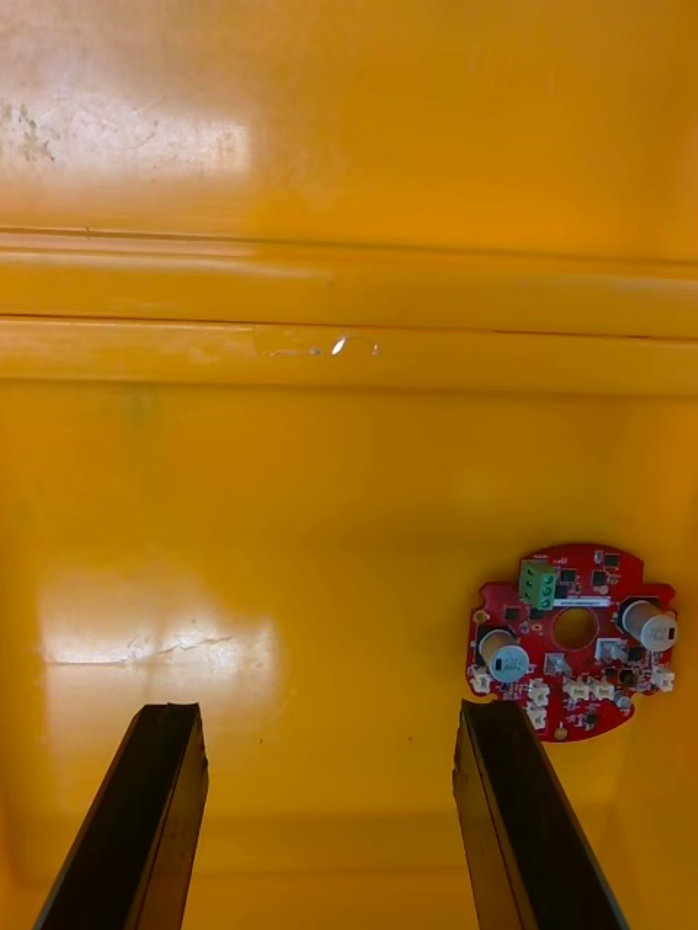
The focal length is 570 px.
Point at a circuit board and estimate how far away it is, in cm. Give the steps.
Position in the image: (578, 663)
Edges: (468, 642), (672, 642)
Apparent size = 672 - 468 = 204 px
Physical size ≈ 8.0 cm
Distance from the camera = focal length * physical size / apparent size = 570 * 8.0 / 204 = 22.4 cm
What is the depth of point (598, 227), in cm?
19.7
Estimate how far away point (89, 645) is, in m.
0.24
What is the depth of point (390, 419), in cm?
21.6
